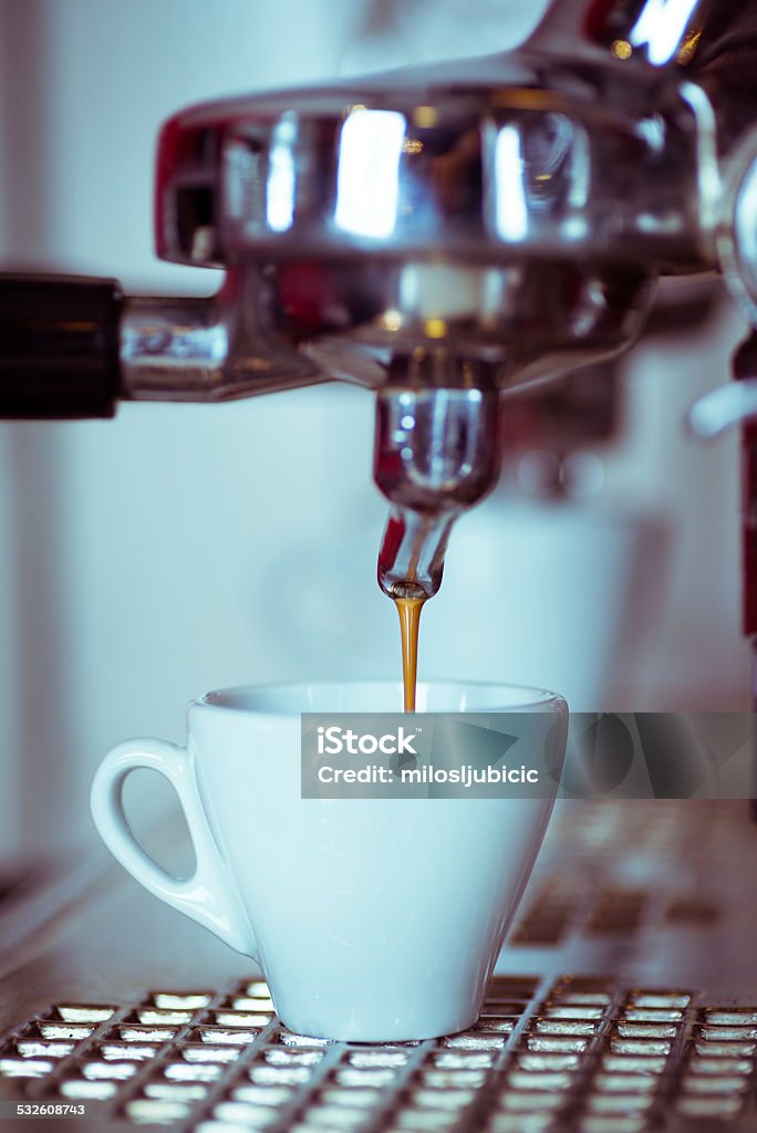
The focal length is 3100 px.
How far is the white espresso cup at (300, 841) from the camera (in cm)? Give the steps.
Endpoints: (91, 815), (552, 815)
True size ≈ 7.7 cm
Size in pixels = 552 − 91 = 461 px
Distance = focal length × true size / size in pixels = 3100 × 7.7 / 461 = 51.8 cm
